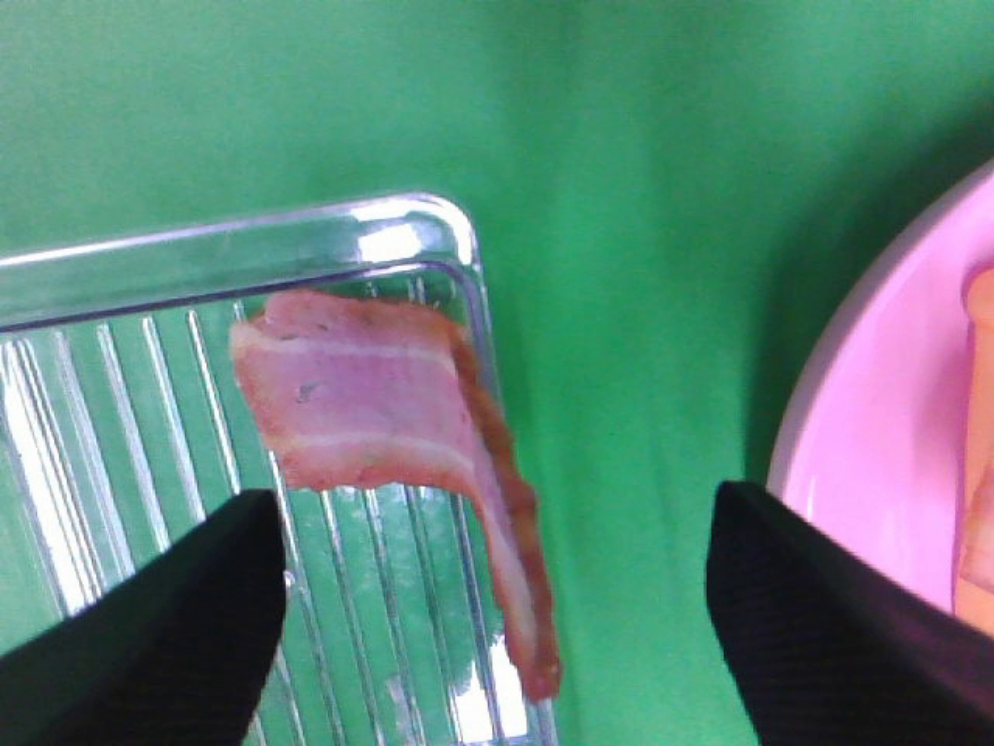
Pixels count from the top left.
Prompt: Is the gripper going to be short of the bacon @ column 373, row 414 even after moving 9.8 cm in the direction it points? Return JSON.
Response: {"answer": false}

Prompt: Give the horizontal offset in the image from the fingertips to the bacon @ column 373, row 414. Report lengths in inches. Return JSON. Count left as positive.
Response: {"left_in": 1.1}

